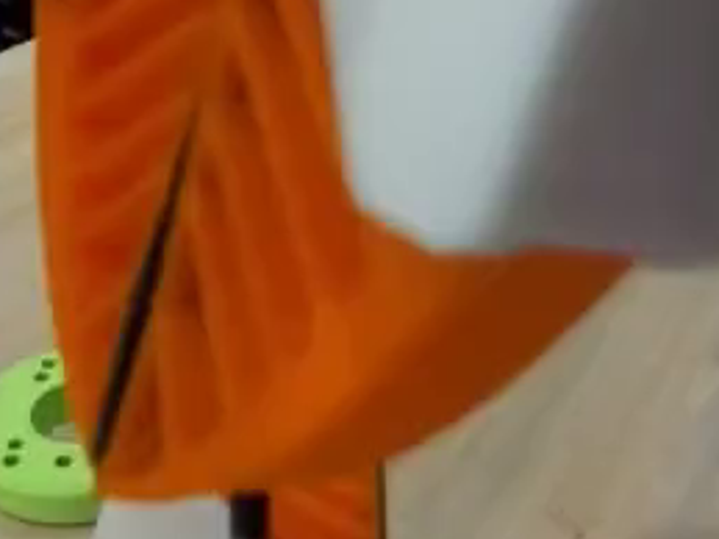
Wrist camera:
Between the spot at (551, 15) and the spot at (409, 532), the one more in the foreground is the spot at (551, 15).
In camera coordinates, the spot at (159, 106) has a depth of 5 inches.
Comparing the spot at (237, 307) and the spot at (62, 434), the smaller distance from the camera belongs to the spot at (237, 307).
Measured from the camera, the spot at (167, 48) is 5 inches away.
